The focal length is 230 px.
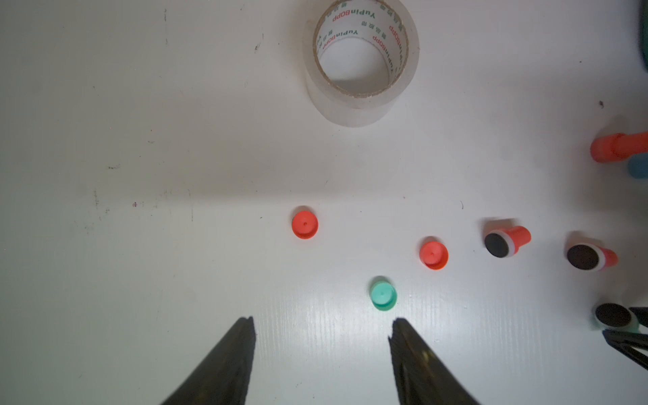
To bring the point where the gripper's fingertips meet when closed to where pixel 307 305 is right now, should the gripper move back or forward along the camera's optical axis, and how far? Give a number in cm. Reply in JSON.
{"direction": "forward", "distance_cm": 13.4}

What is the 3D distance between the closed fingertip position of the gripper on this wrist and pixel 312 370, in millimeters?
174

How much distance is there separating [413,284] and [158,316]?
0.26m

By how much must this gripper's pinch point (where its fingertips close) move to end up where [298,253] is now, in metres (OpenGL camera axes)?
(-0.025, 0.001, -0.134)

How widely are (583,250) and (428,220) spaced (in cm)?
15.0

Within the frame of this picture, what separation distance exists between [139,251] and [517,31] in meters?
0.44

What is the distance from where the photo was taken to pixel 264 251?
229 millimetres

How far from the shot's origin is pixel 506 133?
9.25 inches

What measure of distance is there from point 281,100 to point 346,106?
0.256 feet

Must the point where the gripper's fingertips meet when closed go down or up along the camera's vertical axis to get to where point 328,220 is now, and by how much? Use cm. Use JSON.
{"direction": "up", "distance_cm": 3.3}

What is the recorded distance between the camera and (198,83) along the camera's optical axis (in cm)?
22.9

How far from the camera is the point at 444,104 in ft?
0.77

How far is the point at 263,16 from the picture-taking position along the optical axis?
0.23 m

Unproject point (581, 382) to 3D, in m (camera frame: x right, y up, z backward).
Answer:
(0.270, -0.177, -0.235)

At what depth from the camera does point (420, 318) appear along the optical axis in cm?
23.2

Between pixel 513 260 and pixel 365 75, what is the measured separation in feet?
0.78

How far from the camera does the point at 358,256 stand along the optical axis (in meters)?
0.23

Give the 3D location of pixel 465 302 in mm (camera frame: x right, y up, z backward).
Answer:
(146, -97, -233)

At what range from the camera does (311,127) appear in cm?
23.1

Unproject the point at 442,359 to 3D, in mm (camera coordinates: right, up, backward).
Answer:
(122, -152, -232)

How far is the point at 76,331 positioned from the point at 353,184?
310 mm

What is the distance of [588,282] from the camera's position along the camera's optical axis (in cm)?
23.6
